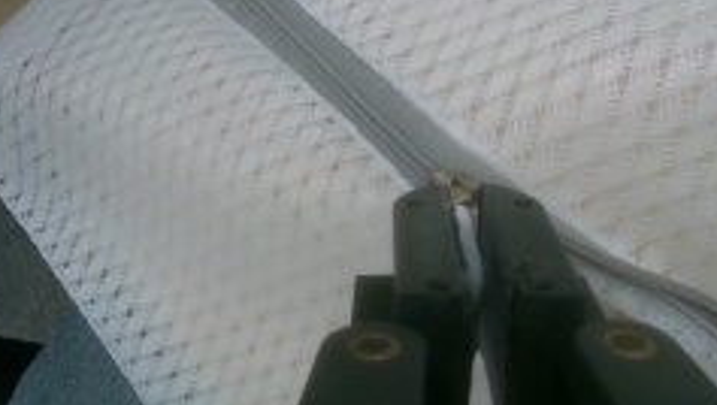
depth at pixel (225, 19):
0.183 meters
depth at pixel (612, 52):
0.143 meters
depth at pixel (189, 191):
0.177 meters
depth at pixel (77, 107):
0.191 meters
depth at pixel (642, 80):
0.140 meters
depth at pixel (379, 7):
0.168 meters
